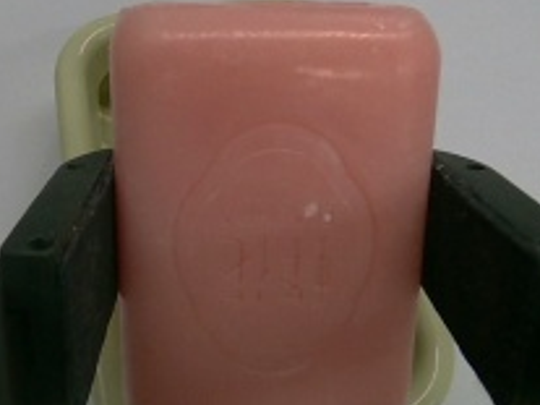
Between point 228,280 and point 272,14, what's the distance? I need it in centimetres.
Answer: 4.1
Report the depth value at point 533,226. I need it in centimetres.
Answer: 7.8
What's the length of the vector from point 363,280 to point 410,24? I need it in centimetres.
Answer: 3.9
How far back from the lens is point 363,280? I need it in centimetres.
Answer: 9.1
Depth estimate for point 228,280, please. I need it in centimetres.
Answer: 8.8
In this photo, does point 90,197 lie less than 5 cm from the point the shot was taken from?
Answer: No
